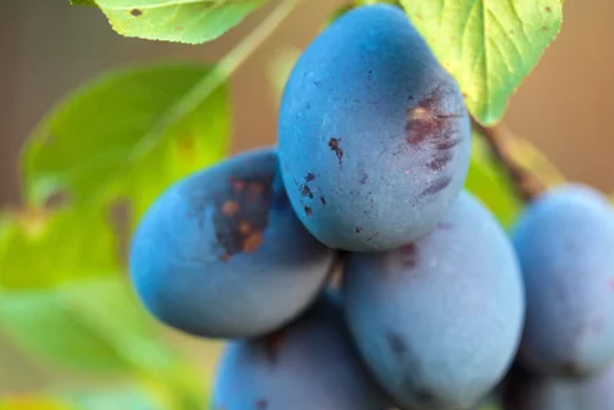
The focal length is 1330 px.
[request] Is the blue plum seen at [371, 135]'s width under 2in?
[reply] yep
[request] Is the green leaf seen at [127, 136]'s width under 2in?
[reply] yep
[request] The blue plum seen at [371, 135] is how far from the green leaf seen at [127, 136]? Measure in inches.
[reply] 4.0in
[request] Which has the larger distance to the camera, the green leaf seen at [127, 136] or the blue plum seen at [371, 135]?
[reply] the green leaf
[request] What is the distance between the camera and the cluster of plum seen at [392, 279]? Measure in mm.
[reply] 262mm
